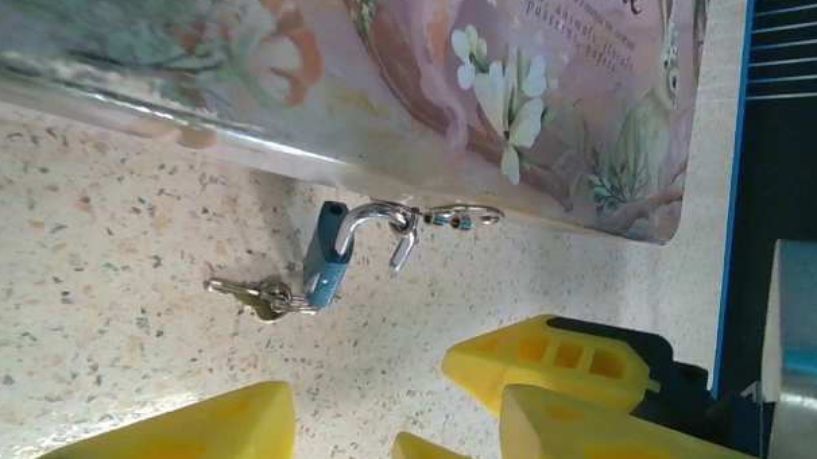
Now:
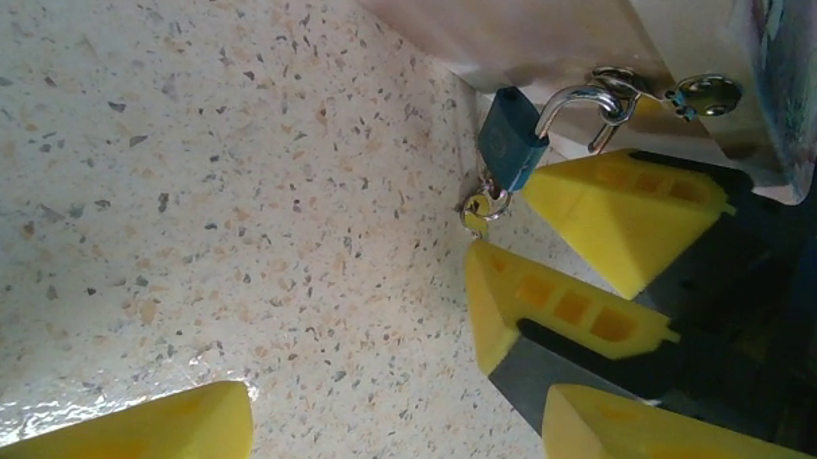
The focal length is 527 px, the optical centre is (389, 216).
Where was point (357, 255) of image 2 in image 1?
[159, 334]
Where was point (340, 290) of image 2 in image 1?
[141, 372]
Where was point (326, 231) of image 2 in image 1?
[112, 316]
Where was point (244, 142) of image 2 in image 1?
out of view
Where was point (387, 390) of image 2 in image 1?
out of view
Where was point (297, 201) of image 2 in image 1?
[65, 293]
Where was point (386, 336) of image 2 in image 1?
hidden
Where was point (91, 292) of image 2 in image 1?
out of view
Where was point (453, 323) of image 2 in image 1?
[306, 382]
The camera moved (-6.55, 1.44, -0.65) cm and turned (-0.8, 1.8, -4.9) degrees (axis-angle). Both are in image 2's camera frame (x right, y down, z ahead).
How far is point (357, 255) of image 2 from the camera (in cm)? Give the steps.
Same point in image 1: (159, 334)
Lens distortion: small
Corrected for the turn = (159, 334) rotated by (0.8, -1.8, 4.9) degrees = (131, 307)
Parallax in x = 131 − 357 = -226 px
Pixels from centre = 131 − 389 = -258 px
Depth = (focal length × move right − pixels from centre × move ahead) ÷ parallax = (527 × (-6.55) − (-258) × (-0.65)) ÷ (-226) = (-3451.85 − 167.7) ÷ (-226) = -3619.55 ÷ (-226) = 16.0 cm
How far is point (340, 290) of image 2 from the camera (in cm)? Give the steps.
Same point in image 1: (141, 372)
Lens distortion: small
Corrected for the turn = (141, 372) rotated by (0.8, -1.8, 4.9) degrees = (109, 344)
Parallax in x = 109 − 340 = -231 px
Pixels from centre = 109 − 389 = -280 px
Depth = (focal length × move right − pixels from centre × move ahead) ÷ parallax = (527 × (-6.55) − (-280) × (-0.65)) ÷ (-231) = (-3451.85 − 182) ÷ (-231) = -3633.85 ÷ (-231) = 15.7 cm
